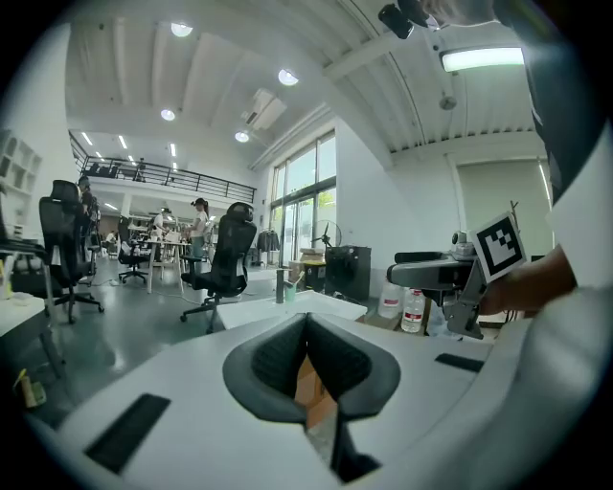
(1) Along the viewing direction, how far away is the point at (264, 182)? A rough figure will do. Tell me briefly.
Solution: The point at (264, 182) sits 654 centimeters from the camera.
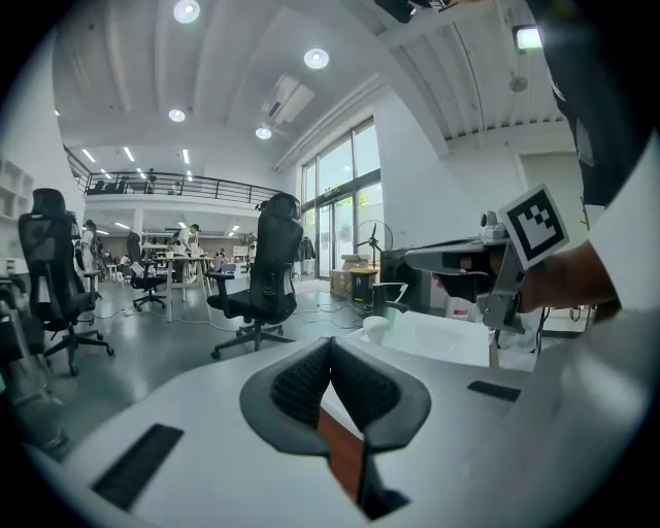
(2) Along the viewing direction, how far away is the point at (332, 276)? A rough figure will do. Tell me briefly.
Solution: The point at (332, 276) sits 340 centimeters from the camera.
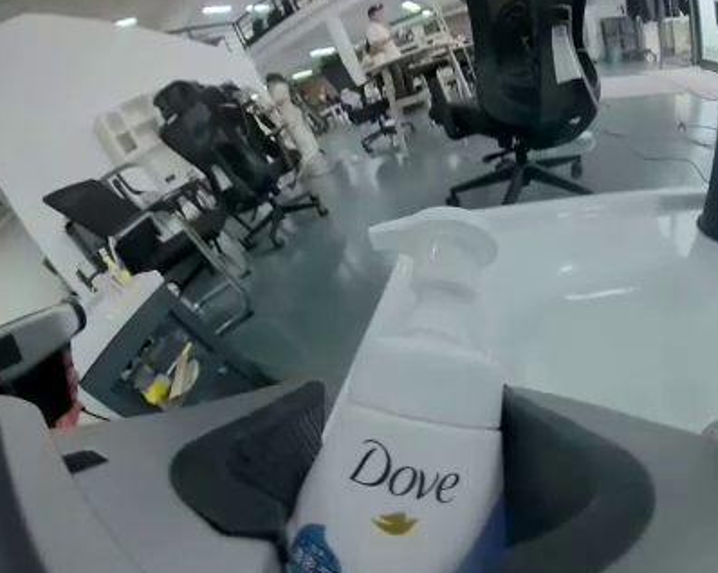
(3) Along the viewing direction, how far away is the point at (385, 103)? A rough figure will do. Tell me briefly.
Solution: The point at (385, 103) sits 239 centimeters from the camera.
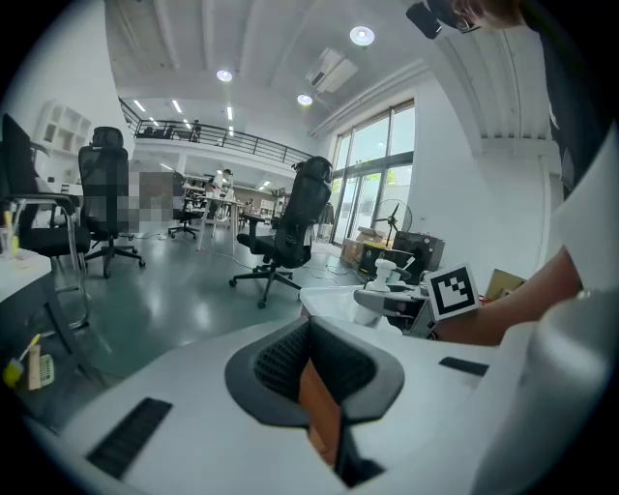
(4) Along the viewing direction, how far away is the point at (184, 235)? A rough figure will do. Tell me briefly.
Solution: The point at (184, 235) sits 235 centimeters from the camera.
